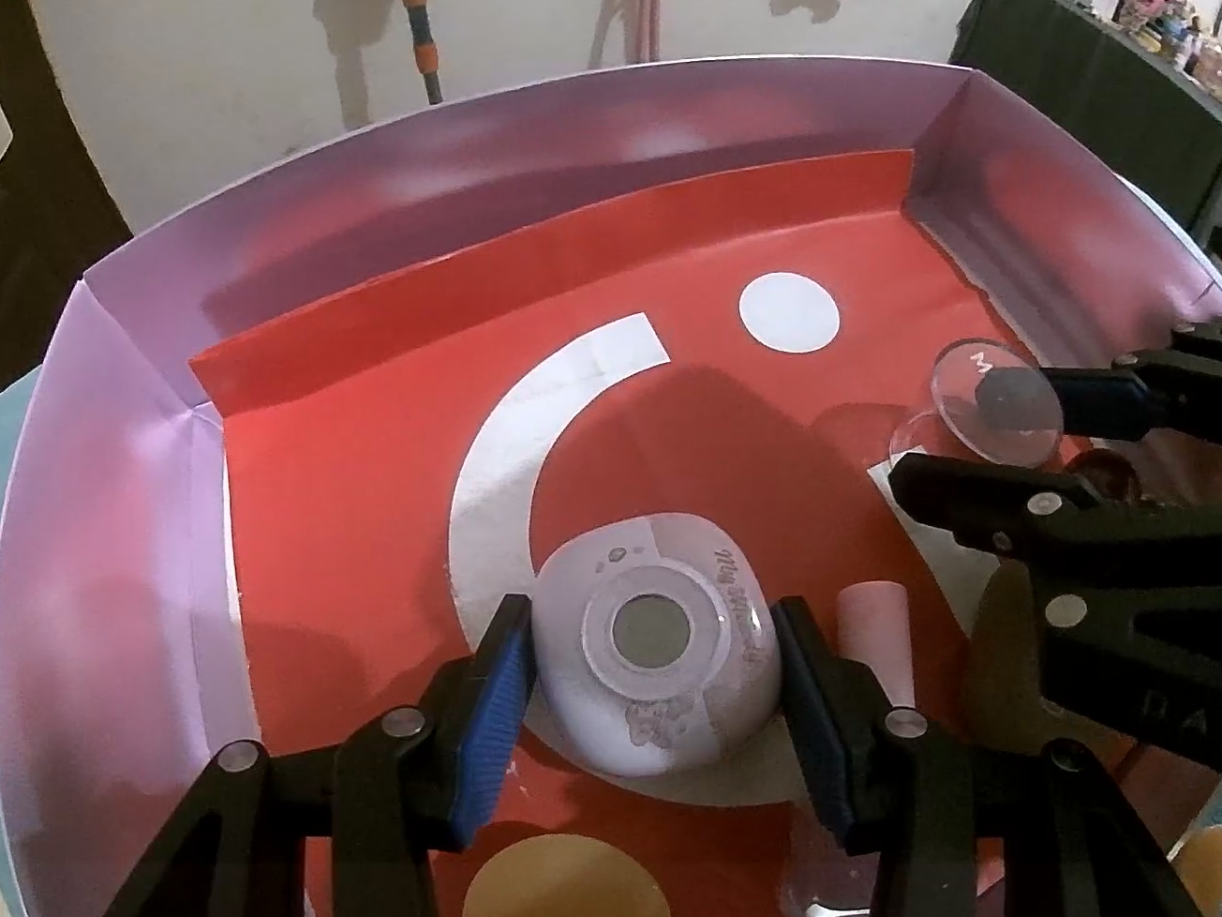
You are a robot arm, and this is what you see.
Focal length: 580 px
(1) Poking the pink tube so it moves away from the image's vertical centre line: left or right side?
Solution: left
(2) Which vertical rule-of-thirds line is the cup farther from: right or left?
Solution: left
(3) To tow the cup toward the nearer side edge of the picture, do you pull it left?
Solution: no
